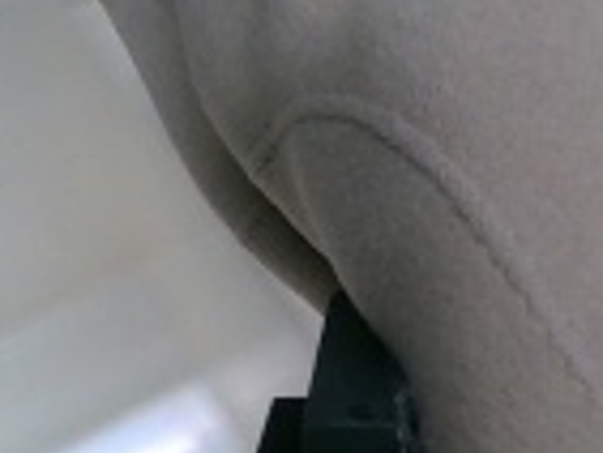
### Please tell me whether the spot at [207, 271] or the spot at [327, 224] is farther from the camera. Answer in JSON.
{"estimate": "spot at [207, 271]"}

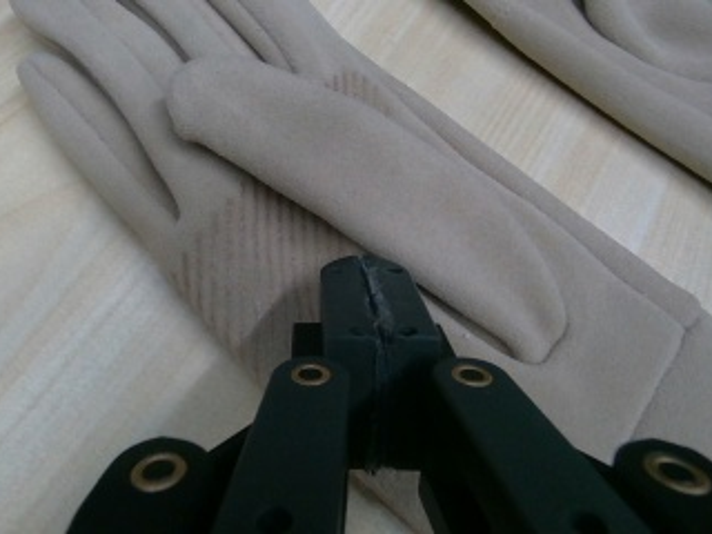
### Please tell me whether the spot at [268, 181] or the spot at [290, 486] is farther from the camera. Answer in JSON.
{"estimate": "spot at [268, 181]"}

